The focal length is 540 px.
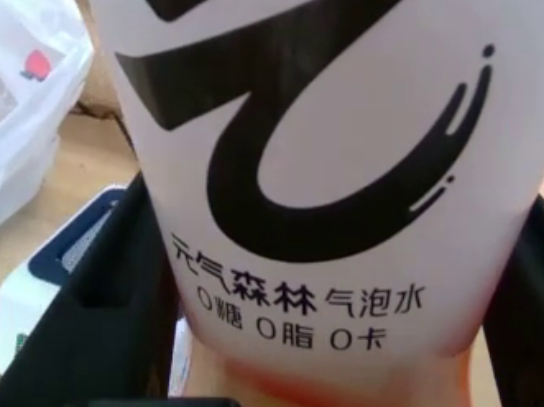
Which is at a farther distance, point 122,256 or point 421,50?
point 122,256

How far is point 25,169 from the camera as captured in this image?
1.221 ft

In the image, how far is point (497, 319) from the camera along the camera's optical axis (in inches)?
3.75

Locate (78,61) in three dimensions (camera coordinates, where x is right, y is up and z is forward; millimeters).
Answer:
(-139, 102, 380)

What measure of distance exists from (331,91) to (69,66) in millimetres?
356

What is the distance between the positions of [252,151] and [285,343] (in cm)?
3.3

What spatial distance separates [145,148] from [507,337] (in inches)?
2.63

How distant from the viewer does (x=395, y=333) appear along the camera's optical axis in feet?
0.261

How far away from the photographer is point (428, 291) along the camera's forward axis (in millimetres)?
76

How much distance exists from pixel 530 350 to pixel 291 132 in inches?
2.05

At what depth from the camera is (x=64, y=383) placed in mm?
68

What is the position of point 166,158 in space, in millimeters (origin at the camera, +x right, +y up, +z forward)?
(-14, 6, 70)

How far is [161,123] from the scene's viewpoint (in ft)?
0.218

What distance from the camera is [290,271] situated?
73mm

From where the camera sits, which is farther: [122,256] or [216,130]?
[122,256]

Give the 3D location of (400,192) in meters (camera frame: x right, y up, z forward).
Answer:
(0.015, 0.001, 0.064)

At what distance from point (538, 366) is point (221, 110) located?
0.059 m

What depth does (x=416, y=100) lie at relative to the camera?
0.188 ft

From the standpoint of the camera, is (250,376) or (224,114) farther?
(250,376)

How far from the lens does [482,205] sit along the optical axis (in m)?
0.069
